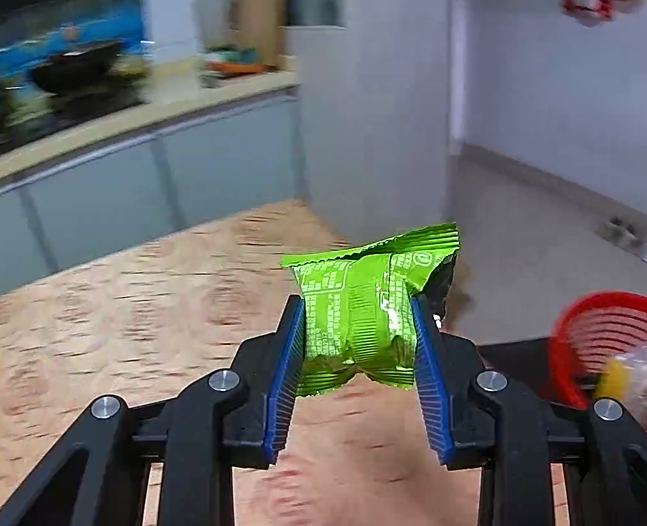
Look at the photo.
**Is the separation between the spot at pixel (25, 317) and the camera under 80 centimeters? Return a boolean.**
True

**What's farther from the viewpoint: the spot at pixel (115, 19) or the table seen at (110, 342)?**
Looks like the spot at pixel (115, 19).

**How far off is the spot at pixel (266, 36) from whoever took this picture?**
90.1 centimeters, roughly.

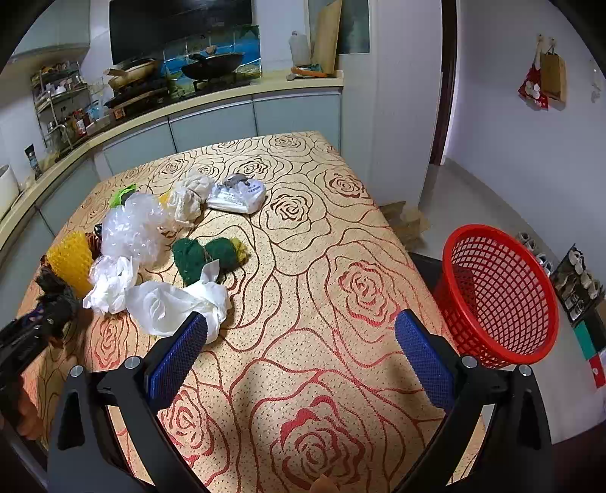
**Is the separation between the white plastic bag seen at (171, 303) and the camera under 6 centimeters? Return a boolean.**
False

**What's farther from the viewpoint: the spot at pixel (442, 197) or the red basket seen at (496, 292)?**
Looks like the spot at pixel (442, 197).

**How far off is the spot at pixel (429, 68) from whoever took this picture?**
56.3 centimeters, roughly.

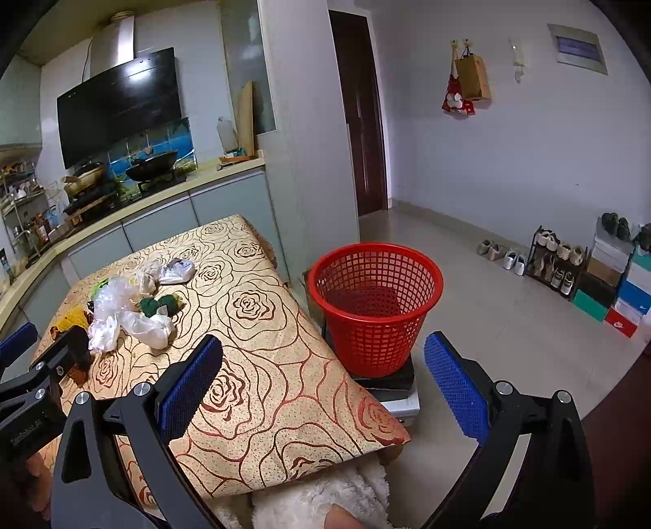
**Is the separation between the basket seen at (374, 301) and the camera under 40 centimeters? Return a boolean.**
False

**What's farther from the viewpoint: the spot at pixel (182, 341) or the spot at pixel (455, 72)?**
Looks like the spot at pixel (455, 72).

**How far off is the spot at pixel (448, 328) from whoever took this picture?**
105.2 centimeters, roughly.

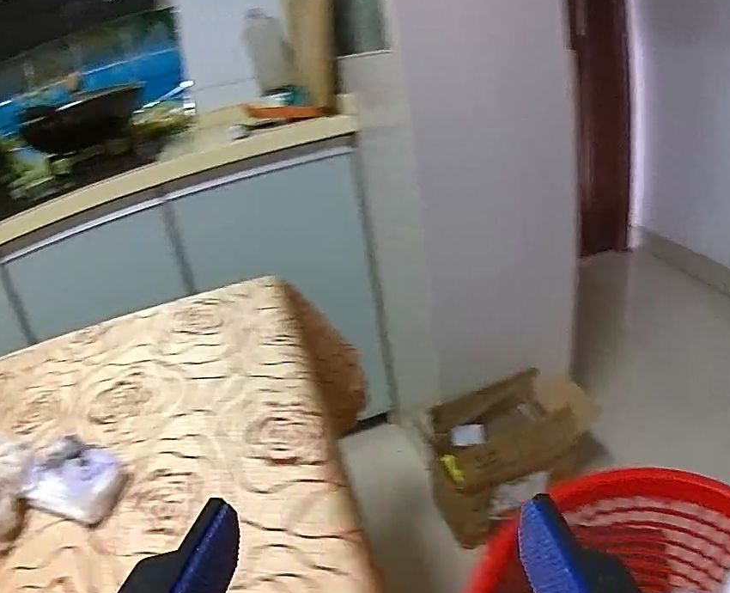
**Is the separation between the spot at pixel (370, 284) and the camera under 80 centimeters? Return a boolean.**
False

**What's farther from the viewpoint: the spot at pixel (520, 435) or the spot at pixel (584, 368)?**
Looks like the spot at pixel (584, 368).

**How far off is the kitchen counter seen at (84, 199) from whoever took this picture?**
89.1 centimeters, roughly.

